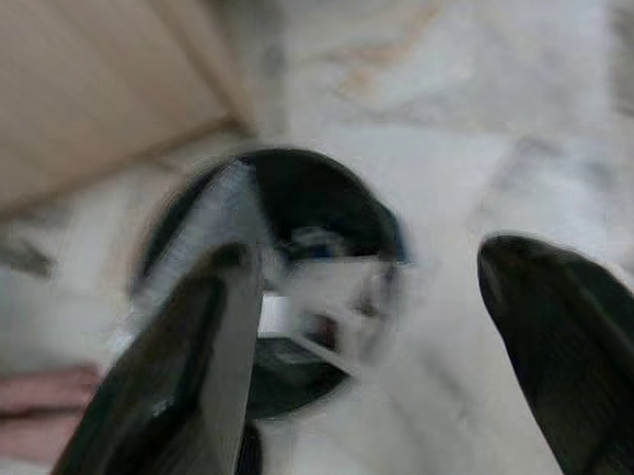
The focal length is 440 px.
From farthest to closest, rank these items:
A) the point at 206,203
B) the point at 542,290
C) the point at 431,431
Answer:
the point at 431,431
the point at 206,203
the point at 542,290

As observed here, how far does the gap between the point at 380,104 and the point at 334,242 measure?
1.061ft

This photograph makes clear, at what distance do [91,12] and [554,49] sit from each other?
2.363ft

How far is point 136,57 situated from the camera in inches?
23.31

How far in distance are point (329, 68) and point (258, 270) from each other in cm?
83.9

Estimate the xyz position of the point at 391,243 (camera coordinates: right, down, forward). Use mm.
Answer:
(74, 6, 437)

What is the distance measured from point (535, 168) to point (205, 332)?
0.737 m

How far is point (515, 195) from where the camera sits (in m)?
0.689

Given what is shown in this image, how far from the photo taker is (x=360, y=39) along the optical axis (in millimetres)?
866

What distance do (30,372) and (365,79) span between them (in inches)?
31.45

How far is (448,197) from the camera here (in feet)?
2.353

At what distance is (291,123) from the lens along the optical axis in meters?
0.845

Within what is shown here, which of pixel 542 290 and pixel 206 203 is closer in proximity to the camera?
pixel 542 290

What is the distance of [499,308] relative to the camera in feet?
0.305

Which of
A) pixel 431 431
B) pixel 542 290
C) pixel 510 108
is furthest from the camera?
pixel 510 108

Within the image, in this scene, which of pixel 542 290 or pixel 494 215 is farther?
pixel 494 215

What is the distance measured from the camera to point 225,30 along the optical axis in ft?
3.112

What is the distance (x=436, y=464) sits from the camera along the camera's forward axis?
591 mm

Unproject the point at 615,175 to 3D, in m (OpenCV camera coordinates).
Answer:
(0.426, -0.088, 0.620)

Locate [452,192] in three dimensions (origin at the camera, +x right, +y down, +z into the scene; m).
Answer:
(0.222, -0.074, 0.719)

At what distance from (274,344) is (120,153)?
456 millimetres

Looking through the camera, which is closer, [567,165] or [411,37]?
[567,165]

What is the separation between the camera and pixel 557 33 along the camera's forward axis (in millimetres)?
768
